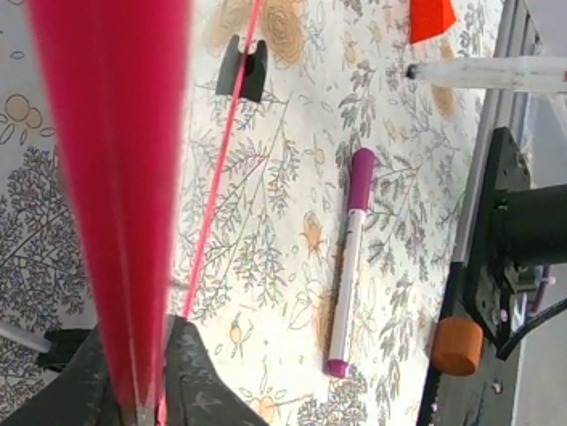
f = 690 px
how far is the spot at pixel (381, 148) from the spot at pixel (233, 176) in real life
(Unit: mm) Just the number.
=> 162
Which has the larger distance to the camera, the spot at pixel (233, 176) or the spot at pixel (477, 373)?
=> spot at pixel (477, 373)
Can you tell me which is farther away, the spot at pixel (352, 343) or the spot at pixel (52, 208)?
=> spot at pixel (352, 343)
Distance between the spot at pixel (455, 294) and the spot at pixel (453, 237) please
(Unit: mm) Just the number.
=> 47
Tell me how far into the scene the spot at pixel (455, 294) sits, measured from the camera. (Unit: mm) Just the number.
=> 530
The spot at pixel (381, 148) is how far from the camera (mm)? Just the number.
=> 477
